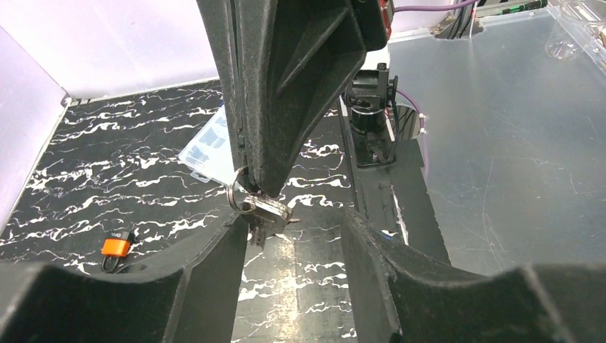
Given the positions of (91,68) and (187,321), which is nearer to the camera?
(187,321)

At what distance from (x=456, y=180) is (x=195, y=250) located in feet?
1.705

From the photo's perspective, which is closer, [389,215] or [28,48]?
[389,215]

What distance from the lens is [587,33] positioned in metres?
0.648

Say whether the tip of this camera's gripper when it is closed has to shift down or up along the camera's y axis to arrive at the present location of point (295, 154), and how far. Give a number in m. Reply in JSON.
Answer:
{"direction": "up", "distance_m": 0.025}

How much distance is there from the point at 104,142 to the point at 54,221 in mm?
201

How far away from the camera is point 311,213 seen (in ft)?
1.728

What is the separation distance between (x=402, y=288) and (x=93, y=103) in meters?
0.954

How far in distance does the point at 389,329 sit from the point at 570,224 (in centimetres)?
53.9

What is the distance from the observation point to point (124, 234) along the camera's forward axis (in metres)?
0.552

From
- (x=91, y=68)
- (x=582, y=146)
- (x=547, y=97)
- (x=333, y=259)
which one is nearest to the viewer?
(x=333, y=259)

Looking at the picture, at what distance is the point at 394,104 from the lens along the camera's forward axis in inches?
20.49

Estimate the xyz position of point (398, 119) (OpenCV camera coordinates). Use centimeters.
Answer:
(18.9, -10.2, 57.6)

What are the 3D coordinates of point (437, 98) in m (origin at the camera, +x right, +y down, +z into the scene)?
(0.284, -0.154, 0.623)

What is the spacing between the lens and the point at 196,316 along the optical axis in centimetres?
7.4

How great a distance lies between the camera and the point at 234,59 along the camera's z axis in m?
0.106

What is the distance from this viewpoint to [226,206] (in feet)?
1.842

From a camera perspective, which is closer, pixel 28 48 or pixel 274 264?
pixel 274 264

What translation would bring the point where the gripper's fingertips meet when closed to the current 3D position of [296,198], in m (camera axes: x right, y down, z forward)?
(0.000, 0.024, 0.398)

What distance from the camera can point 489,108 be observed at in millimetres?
587

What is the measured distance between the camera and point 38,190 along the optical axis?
0.665 meters

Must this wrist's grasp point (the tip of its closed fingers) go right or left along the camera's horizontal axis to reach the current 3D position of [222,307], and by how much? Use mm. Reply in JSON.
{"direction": "left", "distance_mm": 22}

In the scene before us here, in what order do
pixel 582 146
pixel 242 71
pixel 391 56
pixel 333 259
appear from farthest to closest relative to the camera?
pixel 391 56
pixel 582 146
pixel 333 259
pixel 242 71

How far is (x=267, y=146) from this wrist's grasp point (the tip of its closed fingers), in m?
0.050

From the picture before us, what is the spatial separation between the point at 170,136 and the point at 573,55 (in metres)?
0.866

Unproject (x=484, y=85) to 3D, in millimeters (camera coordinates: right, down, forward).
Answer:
(381, -181, 622)

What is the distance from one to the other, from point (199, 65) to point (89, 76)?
0.300 meters
